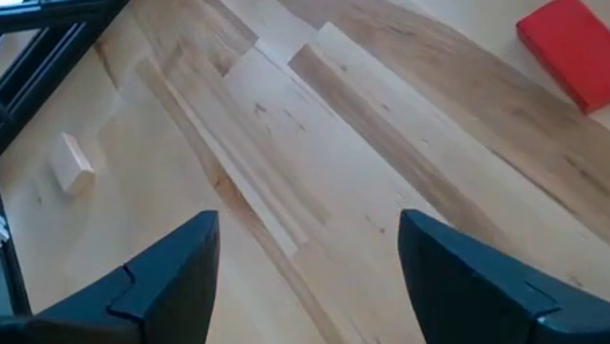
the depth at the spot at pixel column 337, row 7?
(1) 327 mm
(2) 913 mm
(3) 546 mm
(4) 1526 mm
(1)
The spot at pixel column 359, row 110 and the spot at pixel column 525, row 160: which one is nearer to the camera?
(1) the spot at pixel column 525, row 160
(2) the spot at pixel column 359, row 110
(1)
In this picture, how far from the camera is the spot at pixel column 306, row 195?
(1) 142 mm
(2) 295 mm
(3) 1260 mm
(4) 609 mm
(2)
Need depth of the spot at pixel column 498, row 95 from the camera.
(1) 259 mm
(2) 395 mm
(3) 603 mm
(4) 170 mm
(1)
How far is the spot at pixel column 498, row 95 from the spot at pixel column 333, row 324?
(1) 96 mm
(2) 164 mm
(2)
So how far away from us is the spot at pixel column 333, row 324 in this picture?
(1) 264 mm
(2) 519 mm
(1)
